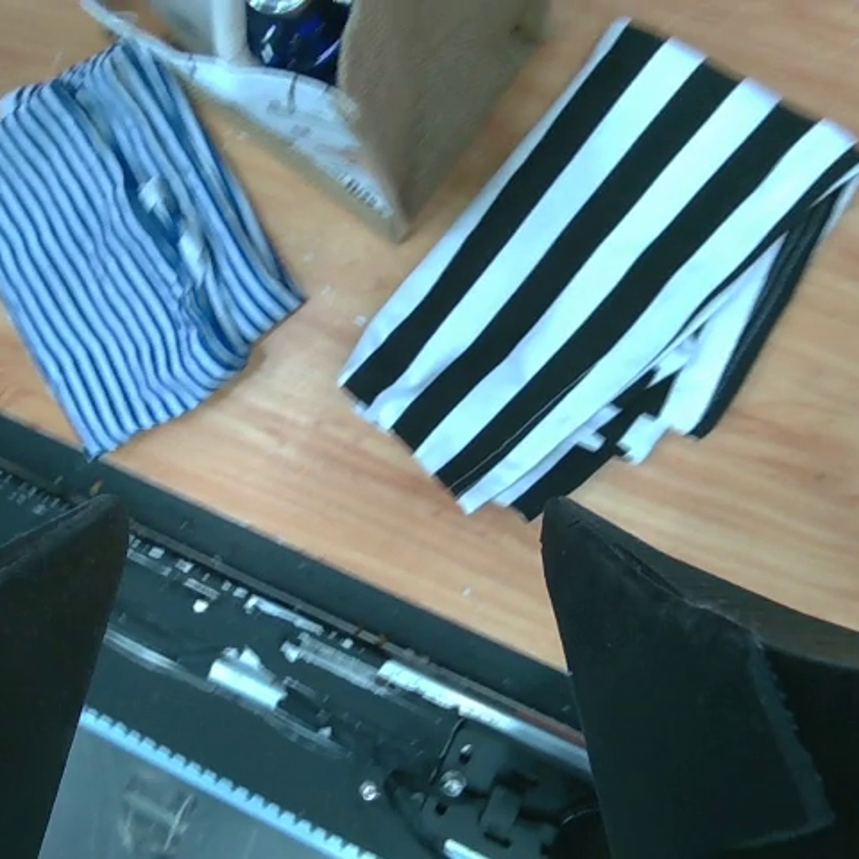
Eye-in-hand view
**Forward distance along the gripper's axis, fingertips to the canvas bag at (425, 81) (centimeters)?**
25.1 centimeters.

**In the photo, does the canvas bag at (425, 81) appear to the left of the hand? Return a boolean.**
False

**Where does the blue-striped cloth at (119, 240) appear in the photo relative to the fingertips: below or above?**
Above.

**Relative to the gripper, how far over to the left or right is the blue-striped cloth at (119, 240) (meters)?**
0.133 meters to the left.

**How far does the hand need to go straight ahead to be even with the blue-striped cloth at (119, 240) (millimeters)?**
256 millimeters.

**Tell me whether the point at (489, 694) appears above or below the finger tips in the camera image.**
Below.

